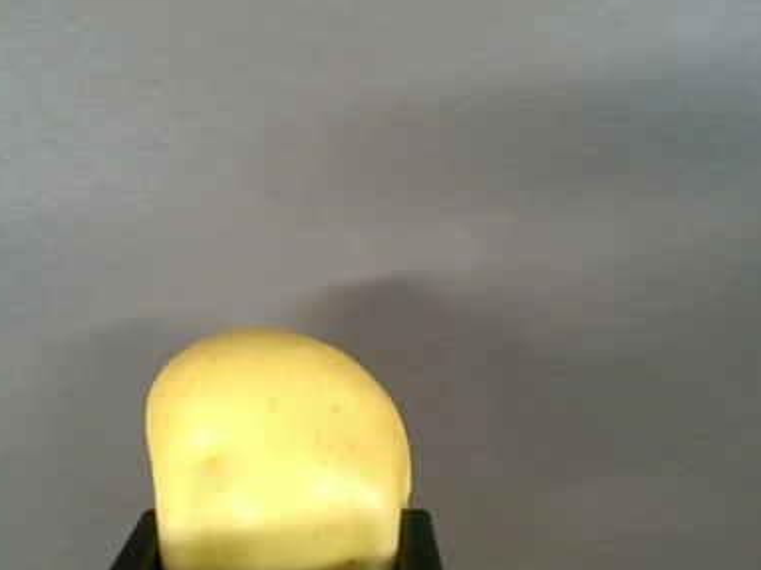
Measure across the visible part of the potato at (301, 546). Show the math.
Physical size ~ 4.4 cm
Endpoints: (159, 546), (398, 546)
Size in the image = 398 - 159 = 239 px
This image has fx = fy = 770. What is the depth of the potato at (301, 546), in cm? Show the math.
Depth = focal length * physical size / size in the image = 770 * 4.4 / 239 = 14.2 cm
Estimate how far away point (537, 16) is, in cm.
19.8
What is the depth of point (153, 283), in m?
0.21
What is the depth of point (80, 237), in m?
0.21
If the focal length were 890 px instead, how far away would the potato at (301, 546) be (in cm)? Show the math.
Depth = focal length * physical size / size in the image = 890 * 4.4 / 239 = 16.4 cm
